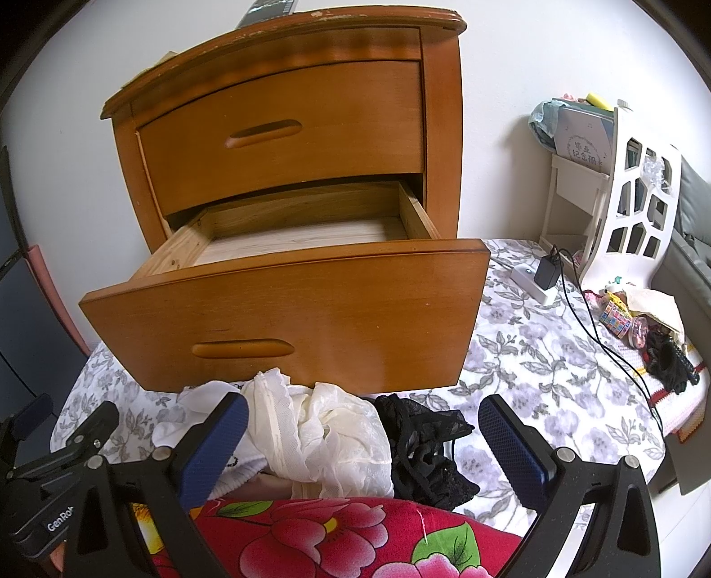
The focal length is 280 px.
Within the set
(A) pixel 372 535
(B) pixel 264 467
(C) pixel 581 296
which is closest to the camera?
(A) pixel 372 535

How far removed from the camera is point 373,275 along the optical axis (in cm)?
17.2

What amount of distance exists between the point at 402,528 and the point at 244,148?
0.394 m

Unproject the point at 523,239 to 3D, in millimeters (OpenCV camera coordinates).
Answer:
(532, -167, 754)

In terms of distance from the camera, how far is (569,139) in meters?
0.466

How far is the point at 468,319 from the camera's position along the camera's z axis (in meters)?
0.193

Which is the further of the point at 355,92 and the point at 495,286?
the point at 495,286

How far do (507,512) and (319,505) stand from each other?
0.259 meters

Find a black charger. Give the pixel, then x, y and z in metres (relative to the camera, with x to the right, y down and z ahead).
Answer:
(547,271), at (0.391, -0.045, 0.466)

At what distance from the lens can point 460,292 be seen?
17.9cm

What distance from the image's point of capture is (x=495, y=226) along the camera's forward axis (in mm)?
735

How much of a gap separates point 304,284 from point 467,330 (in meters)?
0.127

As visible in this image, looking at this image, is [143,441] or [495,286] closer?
[143,441]

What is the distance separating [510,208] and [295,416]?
796mm

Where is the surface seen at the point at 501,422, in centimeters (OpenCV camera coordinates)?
(5.2, 4.6, 8.0)

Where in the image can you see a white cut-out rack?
[635, 212]

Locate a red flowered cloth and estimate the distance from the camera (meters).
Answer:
[320,541], 0.092 meters

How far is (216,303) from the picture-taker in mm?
184

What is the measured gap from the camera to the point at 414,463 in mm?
235

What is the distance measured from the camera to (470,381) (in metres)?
0.376
